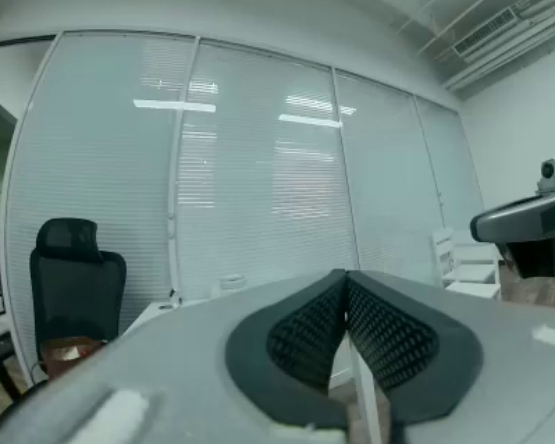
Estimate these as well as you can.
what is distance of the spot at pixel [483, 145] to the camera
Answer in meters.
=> Its depth is about 1.752 m.
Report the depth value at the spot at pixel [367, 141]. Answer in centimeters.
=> Around 146.1 cm.
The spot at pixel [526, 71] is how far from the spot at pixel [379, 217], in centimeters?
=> My estimate is 286.4 cm.
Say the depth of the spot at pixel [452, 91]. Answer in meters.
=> Roughly 1.878 m.
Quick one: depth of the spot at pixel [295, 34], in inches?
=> Close to 52.1 in.
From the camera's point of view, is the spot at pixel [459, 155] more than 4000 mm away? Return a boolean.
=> false
